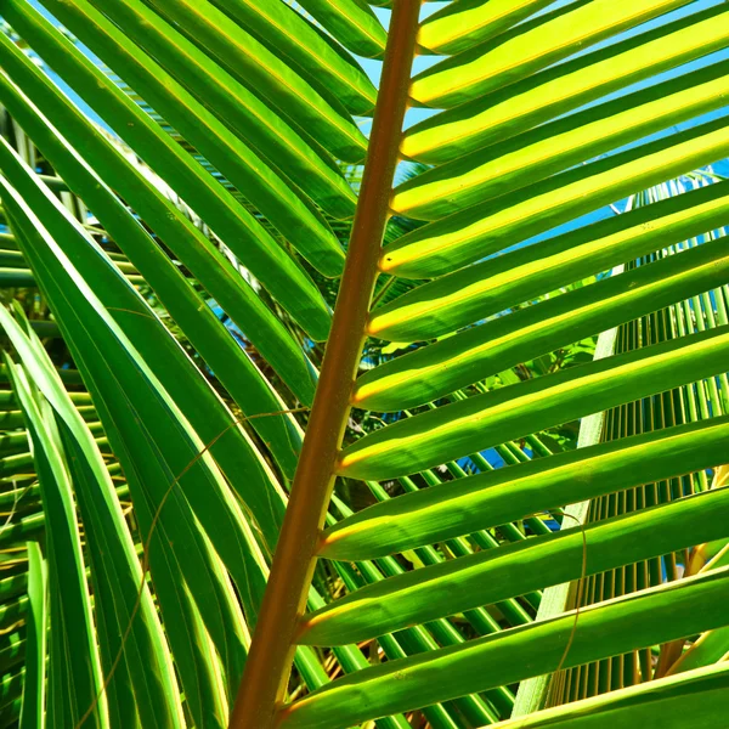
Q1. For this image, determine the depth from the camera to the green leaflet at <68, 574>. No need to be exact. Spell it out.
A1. ninety-five centimetres

